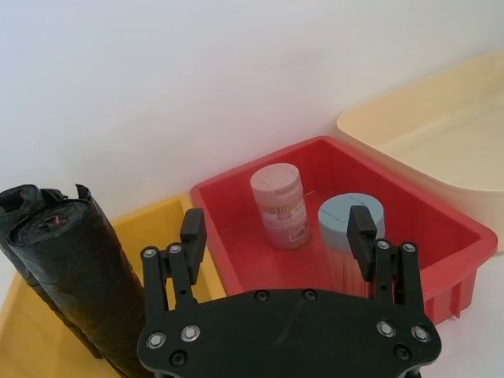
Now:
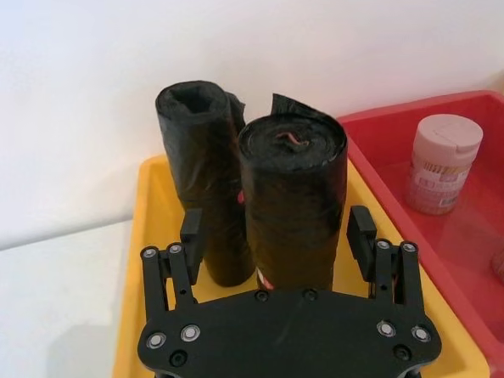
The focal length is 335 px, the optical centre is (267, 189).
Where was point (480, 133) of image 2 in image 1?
[296, 174]
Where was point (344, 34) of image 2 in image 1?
[177, 118]
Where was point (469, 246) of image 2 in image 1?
[319, 270]
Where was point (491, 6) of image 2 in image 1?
[300, 74]
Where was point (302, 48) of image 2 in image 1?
[141, 137]
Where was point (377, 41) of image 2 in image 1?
[208, 118]
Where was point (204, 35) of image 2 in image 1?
[46, 144]
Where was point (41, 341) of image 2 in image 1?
out of view
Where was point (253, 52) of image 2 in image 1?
[96, 148]
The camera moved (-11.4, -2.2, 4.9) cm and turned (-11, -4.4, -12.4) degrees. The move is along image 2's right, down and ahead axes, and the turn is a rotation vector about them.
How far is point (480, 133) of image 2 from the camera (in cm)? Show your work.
In image 1: (296, 174)
Lens distortion: small
Corrected for the turn = (296, 174) rotated by (11, 4.4, 12.4) degrees = (333, 118)
Shift in x = 333 − 480 = -147 px
Pixels from centre = 333 − 267 = 66 px
Depth = (focal length × move right − pixels from centre × move ahead) ÷ shift = (335 × (-11.4) − 66 × 4.9) ÷ (-147) = (-3819 − 323.4) ÷ (-147) = -4142.4 ÷ (-147) = 28.2 cm
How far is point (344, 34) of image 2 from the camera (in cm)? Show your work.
In image 1: (177, 118)
Lens distortion: small
Corrected for the turn = (177, 118) rotated by (11, 4.4, 12.4) degrees = (224, 33)
Shift in x = 224 − 344 = -120 px
Pixels from centre = 224 − 267 = -43 px
Depth = (focal length × move right − pixels from centre × move ahead) ÷ shift = (335 × (-11.4) − (-43) × 4.9) ÷ (-120) = (-3819 − (-210.7)) ÷ (-120) = -3608.3 ÷ (-120) = 30.1 cm
